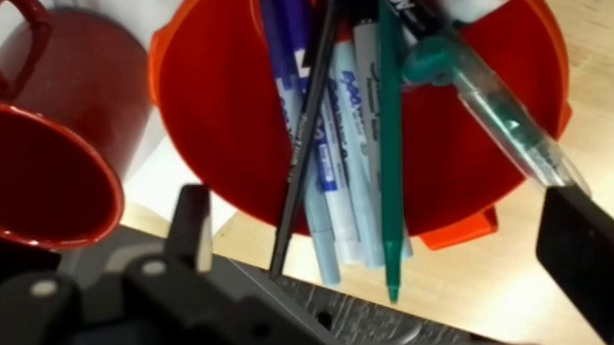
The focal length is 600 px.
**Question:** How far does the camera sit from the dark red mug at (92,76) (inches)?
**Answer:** The depth is 10.2 in.

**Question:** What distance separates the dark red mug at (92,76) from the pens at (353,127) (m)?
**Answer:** The distance is about 0.117 m.

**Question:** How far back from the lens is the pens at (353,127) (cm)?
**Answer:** About 24.0 cm.

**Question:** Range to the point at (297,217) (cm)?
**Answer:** 25.1 cm or so.

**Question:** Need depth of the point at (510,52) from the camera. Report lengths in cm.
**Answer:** The camera is 22.1 cm from the point at (510,52).

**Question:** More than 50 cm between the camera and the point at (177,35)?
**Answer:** Nope.

